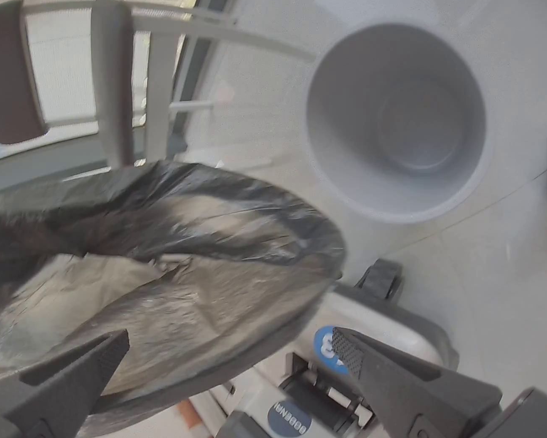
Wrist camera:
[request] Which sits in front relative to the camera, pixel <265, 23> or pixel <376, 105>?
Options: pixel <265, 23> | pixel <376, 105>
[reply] pixel <376, 105>
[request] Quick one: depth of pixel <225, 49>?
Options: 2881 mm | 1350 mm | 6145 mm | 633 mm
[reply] 633 mm
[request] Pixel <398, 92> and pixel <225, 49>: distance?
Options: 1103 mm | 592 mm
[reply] 592 mm
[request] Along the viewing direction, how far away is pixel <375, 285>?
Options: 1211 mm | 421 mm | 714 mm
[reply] 421 mm
